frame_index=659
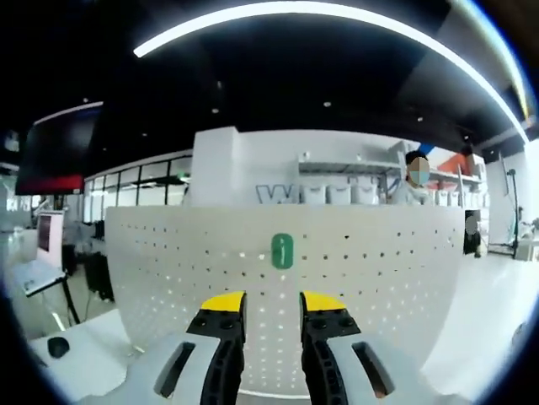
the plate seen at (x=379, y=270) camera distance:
0.6 ft.
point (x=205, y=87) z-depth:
5.6 ft.
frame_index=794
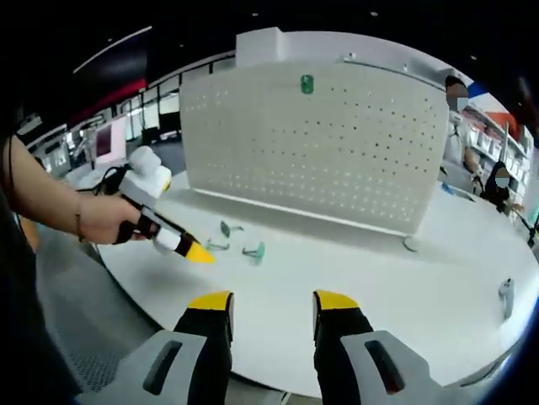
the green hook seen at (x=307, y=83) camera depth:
1.0 ft.
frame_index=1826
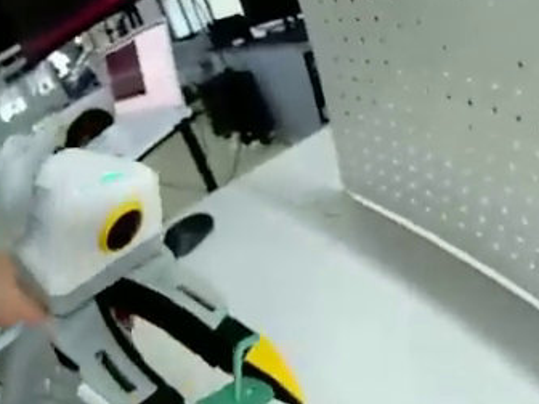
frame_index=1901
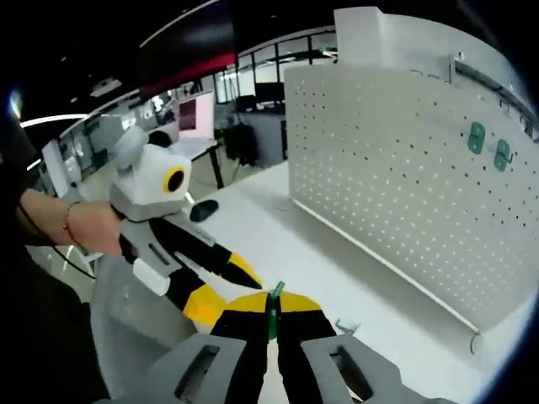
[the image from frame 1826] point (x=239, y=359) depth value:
0.5 ft.
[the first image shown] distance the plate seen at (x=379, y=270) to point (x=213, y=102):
8.4 ft.
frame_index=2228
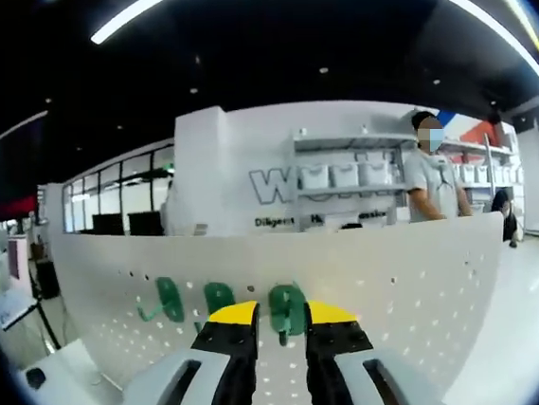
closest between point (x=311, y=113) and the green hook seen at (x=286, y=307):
The green hook seen at (x=286, y=307).
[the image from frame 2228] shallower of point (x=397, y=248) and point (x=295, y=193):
Point (x=397, y=248).
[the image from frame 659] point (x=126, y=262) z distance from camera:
0.8 ft.
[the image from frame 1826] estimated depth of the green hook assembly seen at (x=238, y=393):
0.5 ft.
